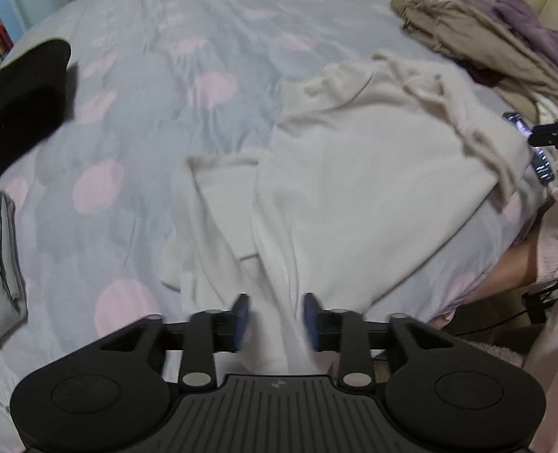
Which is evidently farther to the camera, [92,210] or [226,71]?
[226,71]

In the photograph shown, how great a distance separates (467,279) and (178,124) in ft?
1.191

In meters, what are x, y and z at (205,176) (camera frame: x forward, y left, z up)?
(0.259, 0.072, 0.050)

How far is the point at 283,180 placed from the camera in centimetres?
25.9

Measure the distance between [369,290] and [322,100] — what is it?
0.201 m

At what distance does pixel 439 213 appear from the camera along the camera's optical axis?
0.835ft

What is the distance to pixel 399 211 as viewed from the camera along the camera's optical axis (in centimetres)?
25.4

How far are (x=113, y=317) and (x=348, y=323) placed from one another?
0.211 m

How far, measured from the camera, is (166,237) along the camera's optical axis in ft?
0.774

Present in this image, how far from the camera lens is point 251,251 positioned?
22.9 centimetres

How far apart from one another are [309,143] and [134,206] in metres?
0.191

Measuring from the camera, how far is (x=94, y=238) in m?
0.231

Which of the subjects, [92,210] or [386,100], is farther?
[386,100]

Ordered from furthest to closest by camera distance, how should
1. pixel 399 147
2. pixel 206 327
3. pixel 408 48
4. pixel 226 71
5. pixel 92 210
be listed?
pixel 408 48 → pixel 226 71 → pixel 399 147 → pixel 92 210 → pixel 206 327

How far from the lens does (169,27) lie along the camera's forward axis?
0.402 metres

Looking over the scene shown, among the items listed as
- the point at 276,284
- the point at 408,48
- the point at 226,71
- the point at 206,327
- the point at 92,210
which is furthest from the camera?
the point at 408,48

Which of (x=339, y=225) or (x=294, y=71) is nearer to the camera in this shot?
(x=339, y=225)

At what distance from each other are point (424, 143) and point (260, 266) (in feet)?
0.809

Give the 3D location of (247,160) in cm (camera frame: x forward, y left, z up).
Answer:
(26.8, 3.1, 6.6)

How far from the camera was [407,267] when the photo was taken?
9.11 inches

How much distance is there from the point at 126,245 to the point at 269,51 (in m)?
0.338

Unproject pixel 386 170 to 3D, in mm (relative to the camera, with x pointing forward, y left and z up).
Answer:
(274, -115, 60)

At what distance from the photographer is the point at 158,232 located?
0.237 metres
